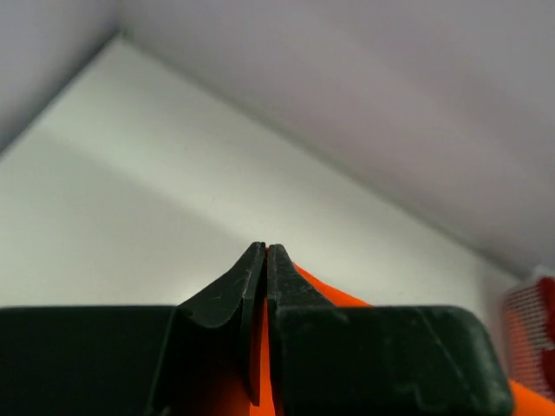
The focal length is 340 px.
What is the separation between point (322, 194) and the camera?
643 millimetres

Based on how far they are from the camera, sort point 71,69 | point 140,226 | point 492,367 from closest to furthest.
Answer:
point 492,367
point 140,226
point 71,69

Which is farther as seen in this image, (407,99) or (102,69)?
(407,99)

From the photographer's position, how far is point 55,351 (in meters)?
0.031

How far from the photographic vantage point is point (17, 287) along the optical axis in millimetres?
361

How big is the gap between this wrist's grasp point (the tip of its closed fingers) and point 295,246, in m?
0.417

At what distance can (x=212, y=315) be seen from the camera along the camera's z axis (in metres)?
0.071

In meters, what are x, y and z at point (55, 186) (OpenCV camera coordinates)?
(-0.283, -0.033, 0.423)

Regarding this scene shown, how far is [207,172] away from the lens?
0.539m

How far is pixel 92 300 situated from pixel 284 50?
0.468 m

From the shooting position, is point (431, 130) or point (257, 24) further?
point (431, 130)

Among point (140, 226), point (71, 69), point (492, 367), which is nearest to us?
point (492, 367)

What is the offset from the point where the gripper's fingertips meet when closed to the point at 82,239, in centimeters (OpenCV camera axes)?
(-23.6, 1.7, 26.3)

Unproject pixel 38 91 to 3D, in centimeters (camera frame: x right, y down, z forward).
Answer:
(-32.7, -16.5, 45.5)

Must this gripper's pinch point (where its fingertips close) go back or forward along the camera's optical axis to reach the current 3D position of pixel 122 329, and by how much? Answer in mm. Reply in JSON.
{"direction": "back", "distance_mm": 117}

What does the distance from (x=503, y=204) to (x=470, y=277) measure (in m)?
0.177

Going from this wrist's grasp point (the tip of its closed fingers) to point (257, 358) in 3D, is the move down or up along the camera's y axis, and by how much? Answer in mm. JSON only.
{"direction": "down", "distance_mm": 32}

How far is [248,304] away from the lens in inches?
3.30

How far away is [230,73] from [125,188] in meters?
0.300

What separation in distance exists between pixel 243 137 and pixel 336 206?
0.709 ft

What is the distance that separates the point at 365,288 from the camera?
1.971 ft

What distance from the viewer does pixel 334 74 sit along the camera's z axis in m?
0.576

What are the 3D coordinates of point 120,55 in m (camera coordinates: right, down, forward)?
(-0.262, -0.258, 0.551)

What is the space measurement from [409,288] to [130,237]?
510 millimetres

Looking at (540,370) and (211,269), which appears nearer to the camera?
(211,269)

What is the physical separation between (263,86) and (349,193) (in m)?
0.267

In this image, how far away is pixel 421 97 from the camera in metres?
0.570
